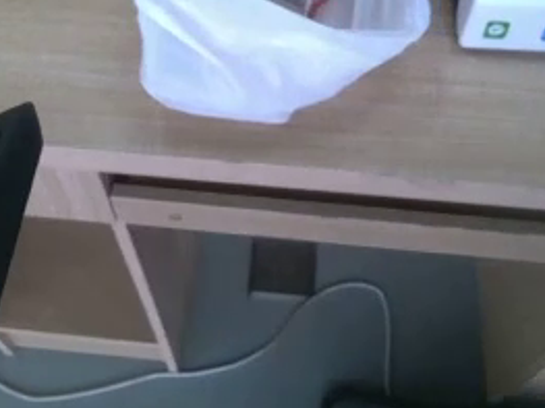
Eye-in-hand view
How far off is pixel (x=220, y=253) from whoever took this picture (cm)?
Approx. 119.2 cm.

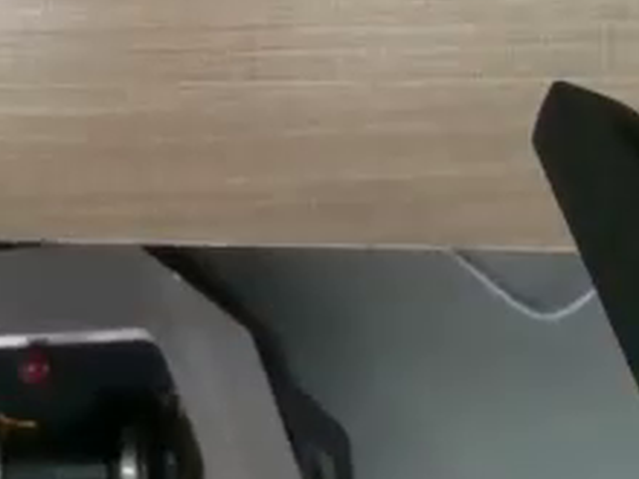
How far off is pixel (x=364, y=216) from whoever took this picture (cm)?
Approx. 37.7 cm.

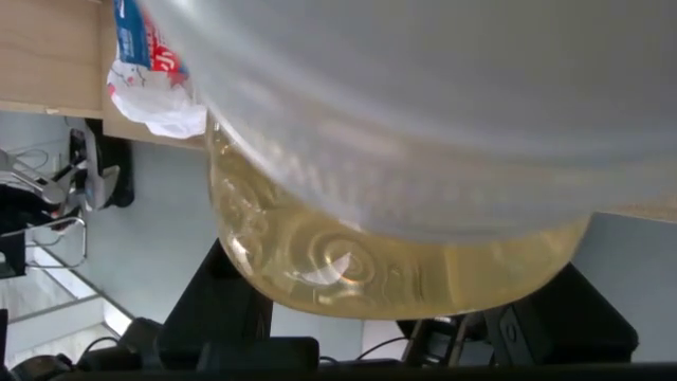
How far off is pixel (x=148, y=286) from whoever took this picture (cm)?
Approx. 232.3 cm.

